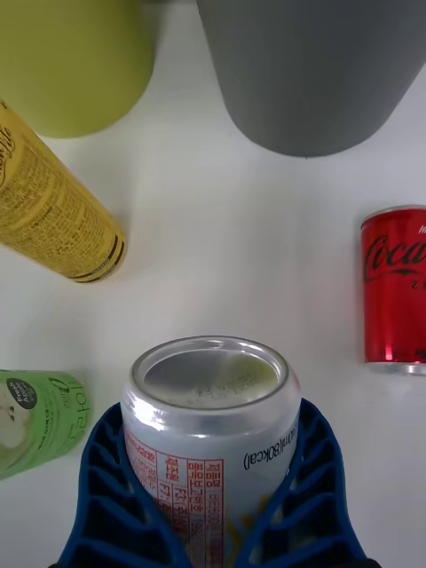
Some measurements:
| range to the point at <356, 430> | 24 centimeters. |
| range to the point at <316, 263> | 28 centimeters. |
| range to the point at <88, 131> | 34 centimeters. |
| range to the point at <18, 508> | 26 centimeters. |
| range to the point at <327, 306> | 27 centimeters. |
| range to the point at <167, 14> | 37 centimeters. |
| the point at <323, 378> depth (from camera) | 25 centimeters. |
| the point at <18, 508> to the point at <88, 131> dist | 33 centimeters. |
